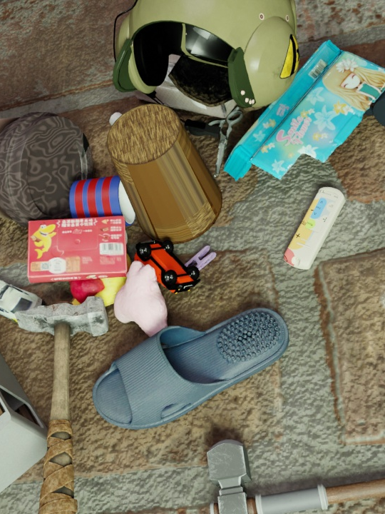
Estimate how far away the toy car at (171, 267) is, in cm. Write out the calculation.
Edges: (138, 243), (188, 290)
True size ~ 9.4 cm
Size in pixels = sqrt((188 - 138)**2 + (290 - 243)**2) = 69 px
Focal length ~ 650 px
Distance = focal length * true size / size in pixels = 650 * 9.4 / 69 = 88.6 cm
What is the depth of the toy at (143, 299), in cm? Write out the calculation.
Edges: (147, 264), (147, 335)
True size ~ 9.4 cm
Size in pixels = 335 - 264 = 71 px
Distance = focal length * true size / size in pixels = 650 * 9.4 / 71 = 86.1 cm
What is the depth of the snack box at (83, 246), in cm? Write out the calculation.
Edges: (27, 252), (126, 247)
True size ~ 13.6 cm
Size in pixels = sqrt((126 - 27)**2 + (252 - 247)**2) = 99 px
Distance = focal length * true size / size in pixels = 650 * 13.6 / 99 = 89.3 cm
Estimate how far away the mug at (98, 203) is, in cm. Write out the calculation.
Edges: (69, 206), (132, 207)
True size ~ 9.3 cm
Size in pixels = sqrt((132 - 69)**2 + (207 - 206)**2) = 63 px
Distance = focal length * true size / size in pixels = 650 * 9.3 / 63 = 96.0 cm
